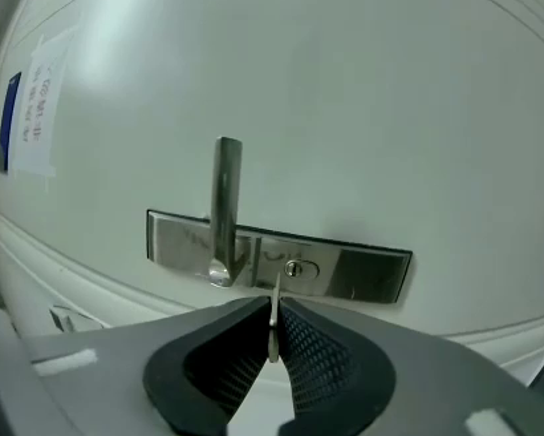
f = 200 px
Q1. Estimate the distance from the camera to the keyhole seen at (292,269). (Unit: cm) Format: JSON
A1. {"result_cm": 21.9}

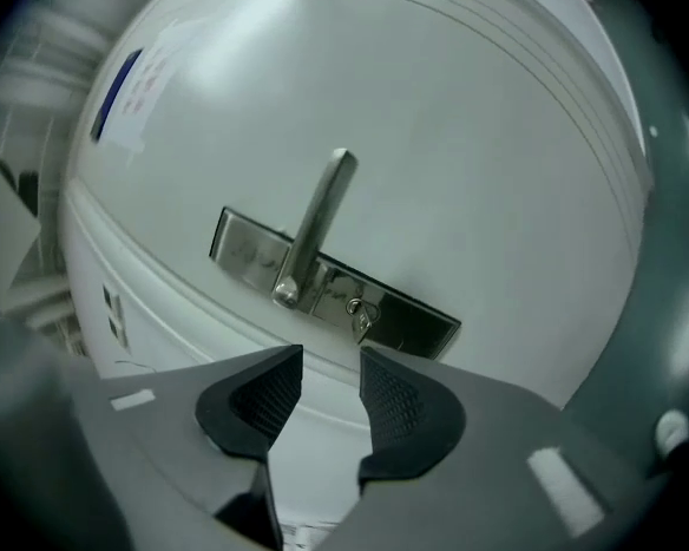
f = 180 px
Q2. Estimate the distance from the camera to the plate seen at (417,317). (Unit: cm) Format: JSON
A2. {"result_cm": 19.9}

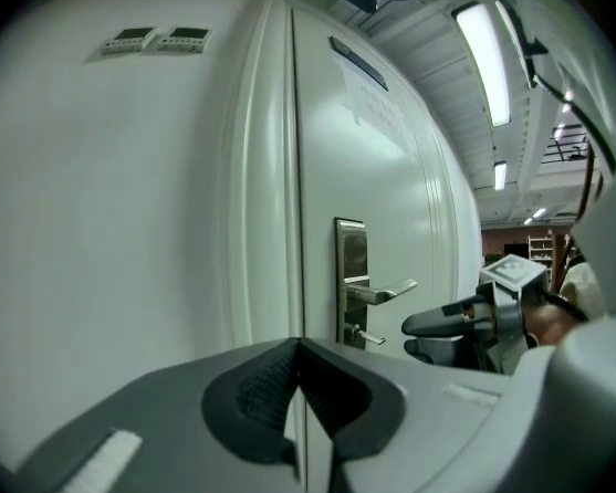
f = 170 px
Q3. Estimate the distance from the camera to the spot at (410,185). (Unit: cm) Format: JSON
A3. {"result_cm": 45.9}

